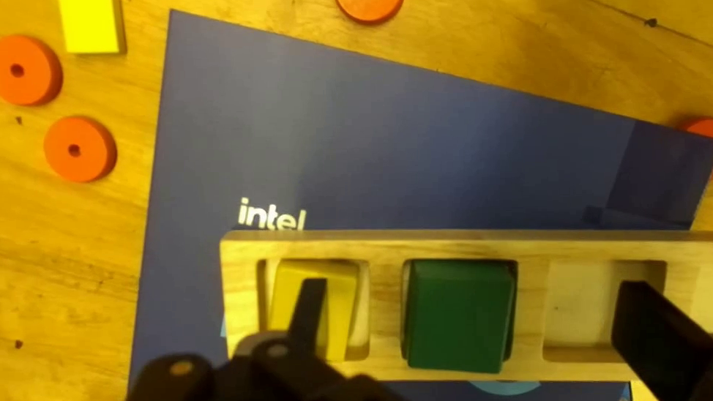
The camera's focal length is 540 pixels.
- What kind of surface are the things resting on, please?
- A wooden tabletop
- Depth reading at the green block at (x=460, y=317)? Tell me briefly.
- About 17.4cm from the camera.
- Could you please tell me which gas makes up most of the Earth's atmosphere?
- Nitrogen
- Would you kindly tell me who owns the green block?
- I'm sorry, but I can't tell from the photo who owns the green block.
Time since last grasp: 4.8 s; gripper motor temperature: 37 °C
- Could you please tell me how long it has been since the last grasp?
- 4.8 s
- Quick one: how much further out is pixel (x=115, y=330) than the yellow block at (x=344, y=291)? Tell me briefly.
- My estimate is 16.2cm.
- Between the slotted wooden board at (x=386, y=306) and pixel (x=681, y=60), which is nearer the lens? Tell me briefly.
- The slotted wooden board at (x=386, y=306) is closest.
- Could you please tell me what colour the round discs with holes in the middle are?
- The round discs are orange.
